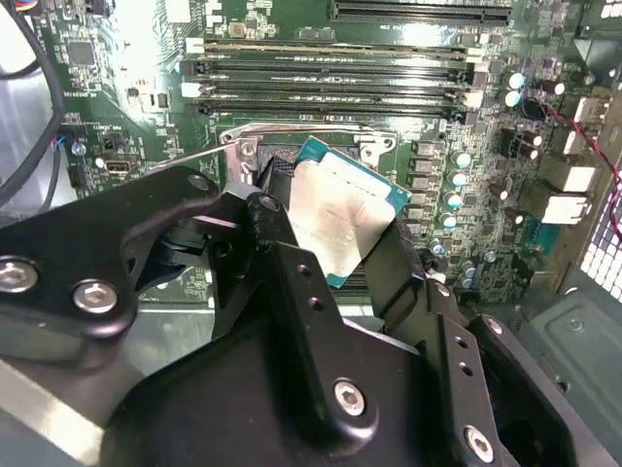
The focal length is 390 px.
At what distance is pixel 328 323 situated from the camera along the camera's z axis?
0.255 ft

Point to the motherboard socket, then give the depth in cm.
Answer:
(283, 165), 14.4 cm

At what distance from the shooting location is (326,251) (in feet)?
0.522

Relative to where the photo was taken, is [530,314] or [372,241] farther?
[530,314]

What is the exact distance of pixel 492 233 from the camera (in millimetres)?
262

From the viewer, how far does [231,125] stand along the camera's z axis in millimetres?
224

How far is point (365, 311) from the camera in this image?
0.287 meters

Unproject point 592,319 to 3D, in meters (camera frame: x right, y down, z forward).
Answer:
(0.155, 0.049, 0.208)

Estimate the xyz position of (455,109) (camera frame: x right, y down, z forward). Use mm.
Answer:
(81, -68, 214)

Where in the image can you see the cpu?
(342, 217)

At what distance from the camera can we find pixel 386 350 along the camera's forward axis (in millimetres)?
91

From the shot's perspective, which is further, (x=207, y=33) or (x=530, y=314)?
(x=530, y=314)

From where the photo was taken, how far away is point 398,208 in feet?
0.497

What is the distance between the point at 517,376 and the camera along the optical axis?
0.330 ft

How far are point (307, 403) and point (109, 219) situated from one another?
0.180 feet

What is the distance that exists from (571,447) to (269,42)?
0.206m

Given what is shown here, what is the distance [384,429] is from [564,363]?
188 mm

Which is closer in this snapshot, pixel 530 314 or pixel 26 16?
pixel 26 16

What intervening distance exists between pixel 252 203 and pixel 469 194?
0.594ft
